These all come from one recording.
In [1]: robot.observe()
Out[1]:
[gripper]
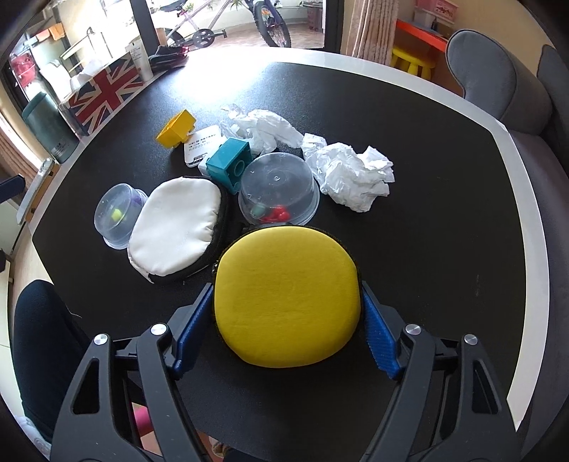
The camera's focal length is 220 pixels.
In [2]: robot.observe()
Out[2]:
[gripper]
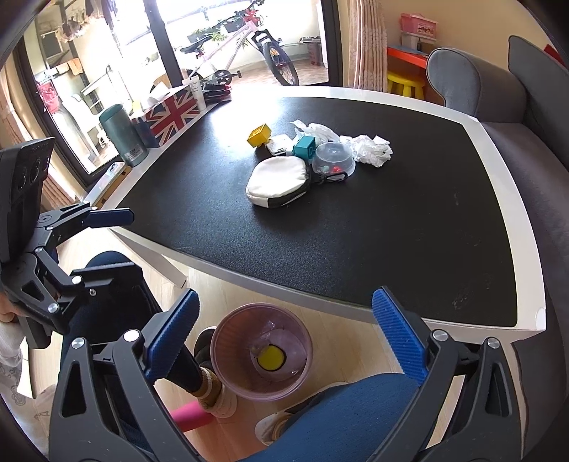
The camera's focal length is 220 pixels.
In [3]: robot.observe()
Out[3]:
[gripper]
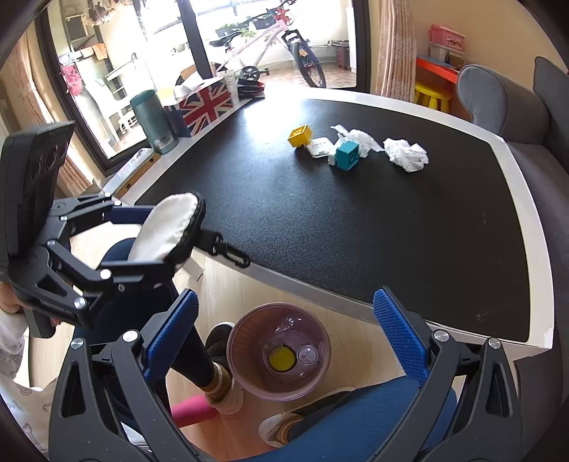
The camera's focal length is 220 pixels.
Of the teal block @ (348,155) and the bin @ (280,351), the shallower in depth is the teal block.
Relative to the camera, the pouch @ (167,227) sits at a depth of 154 millimeters.
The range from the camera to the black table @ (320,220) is 252 millimeters.
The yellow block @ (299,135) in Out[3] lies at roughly 321 millimeters from the camera.
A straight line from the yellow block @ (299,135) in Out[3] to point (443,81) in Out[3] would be 1696 millimeters long.
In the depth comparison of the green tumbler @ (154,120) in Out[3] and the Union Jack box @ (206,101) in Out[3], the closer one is the green tumbler.
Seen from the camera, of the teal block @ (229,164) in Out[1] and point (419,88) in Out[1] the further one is point (419,88) in Out[1].
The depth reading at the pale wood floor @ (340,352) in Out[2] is 533 millimeters.
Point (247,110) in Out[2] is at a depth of 457 millimeters.
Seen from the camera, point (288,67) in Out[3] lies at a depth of 2280 millimeters.
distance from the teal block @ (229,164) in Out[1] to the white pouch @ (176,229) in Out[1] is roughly 59 millimeters
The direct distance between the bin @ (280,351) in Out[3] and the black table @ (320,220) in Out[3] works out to 455 millimeters.
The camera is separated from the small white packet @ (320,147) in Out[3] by 326 millimeters.
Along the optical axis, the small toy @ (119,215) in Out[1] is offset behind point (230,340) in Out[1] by 56 millimeters.
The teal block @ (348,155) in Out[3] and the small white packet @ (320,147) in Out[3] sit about 65 millimeters from each other.
